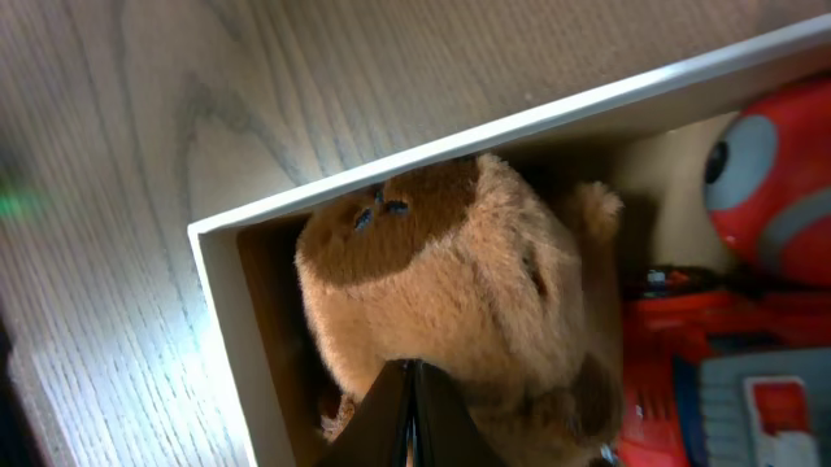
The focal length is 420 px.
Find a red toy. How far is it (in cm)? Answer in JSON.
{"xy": [779, 170], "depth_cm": 10.4}
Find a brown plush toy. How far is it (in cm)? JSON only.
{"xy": [442, 273], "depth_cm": 9.2}
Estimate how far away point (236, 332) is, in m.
0.089
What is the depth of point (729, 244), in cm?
12.4
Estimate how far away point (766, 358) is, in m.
0.096
